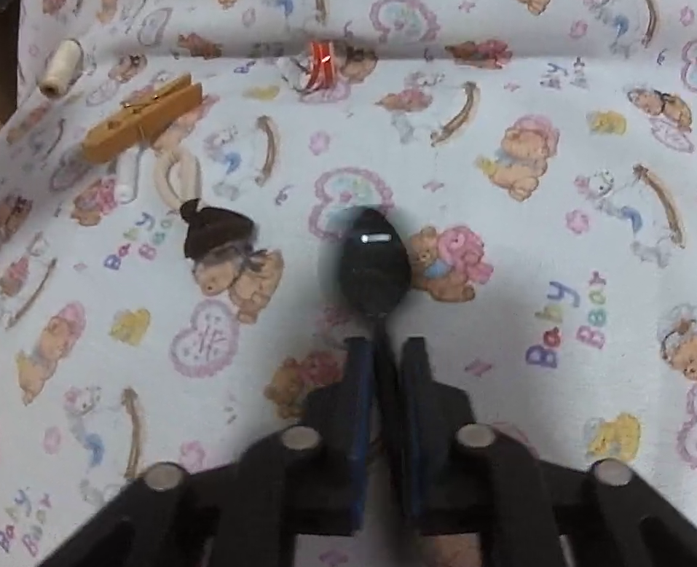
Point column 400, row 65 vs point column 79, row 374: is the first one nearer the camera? no
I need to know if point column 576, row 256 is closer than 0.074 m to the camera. no
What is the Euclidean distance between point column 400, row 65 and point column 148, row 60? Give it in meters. 0.178
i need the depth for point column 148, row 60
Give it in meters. 0.255
